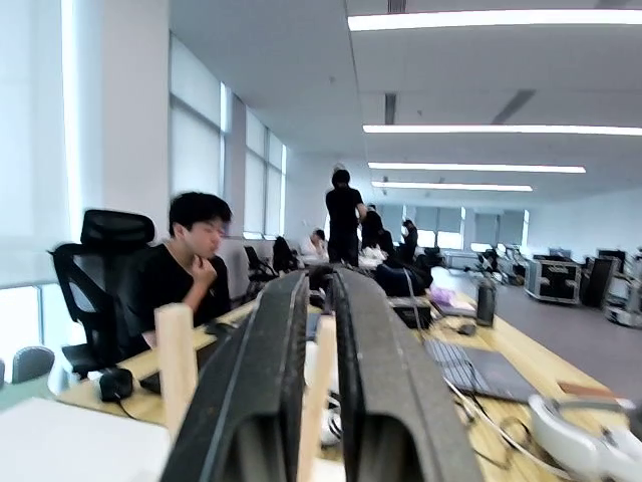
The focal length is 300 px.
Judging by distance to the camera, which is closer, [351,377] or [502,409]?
[351,377]

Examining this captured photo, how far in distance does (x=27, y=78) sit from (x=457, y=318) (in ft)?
7.132

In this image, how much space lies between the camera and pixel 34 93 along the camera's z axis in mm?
1336

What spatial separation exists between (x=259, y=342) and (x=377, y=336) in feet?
0.085

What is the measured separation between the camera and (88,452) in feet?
1.368

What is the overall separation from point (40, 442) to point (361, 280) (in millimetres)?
587

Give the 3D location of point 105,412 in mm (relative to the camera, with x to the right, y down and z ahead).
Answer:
(-360, 255, 511)

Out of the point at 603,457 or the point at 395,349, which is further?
the point at 603,457

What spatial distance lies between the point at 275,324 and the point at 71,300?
1.490 m

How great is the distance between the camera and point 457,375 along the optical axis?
74.1 centimetres

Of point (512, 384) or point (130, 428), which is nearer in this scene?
point (130, 428)

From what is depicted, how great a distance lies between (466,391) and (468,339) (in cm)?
47.6

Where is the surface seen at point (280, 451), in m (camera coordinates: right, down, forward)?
(-0.008, 0.036, 0.058)

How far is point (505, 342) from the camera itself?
1086 mm

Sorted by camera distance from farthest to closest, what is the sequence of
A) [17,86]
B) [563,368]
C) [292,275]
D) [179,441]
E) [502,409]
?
[17,86] > [563,368] > [502,409] > [292,275] > [179,441]

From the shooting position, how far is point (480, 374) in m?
0.753

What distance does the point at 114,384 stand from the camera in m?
0.572

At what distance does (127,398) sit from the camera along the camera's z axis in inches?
22.49

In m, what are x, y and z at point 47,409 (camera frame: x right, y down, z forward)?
(-0.452, 0.247, 0.499)

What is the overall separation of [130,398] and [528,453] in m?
0.697

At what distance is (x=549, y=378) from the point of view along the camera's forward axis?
0.793 meters

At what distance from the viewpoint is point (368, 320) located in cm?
7.1

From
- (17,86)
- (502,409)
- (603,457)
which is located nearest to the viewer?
(603,457)
